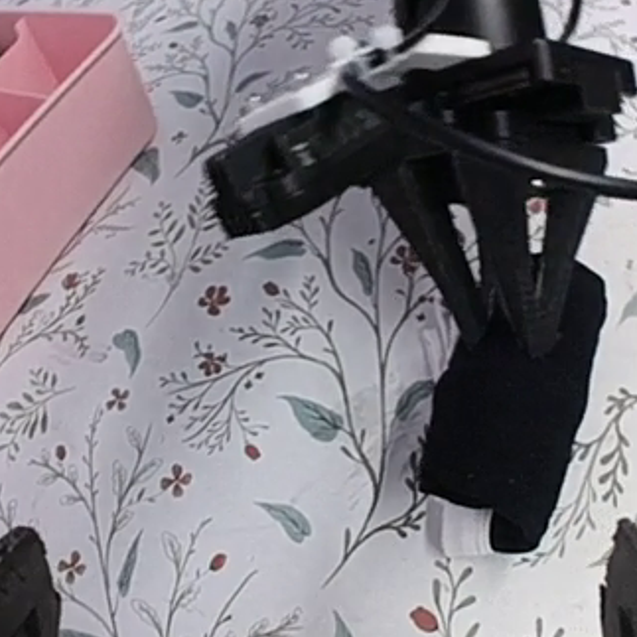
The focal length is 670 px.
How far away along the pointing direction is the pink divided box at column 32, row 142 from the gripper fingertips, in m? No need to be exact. around 0.25 m
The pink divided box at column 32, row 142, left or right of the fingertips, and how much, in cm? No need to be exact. left by 16 cm
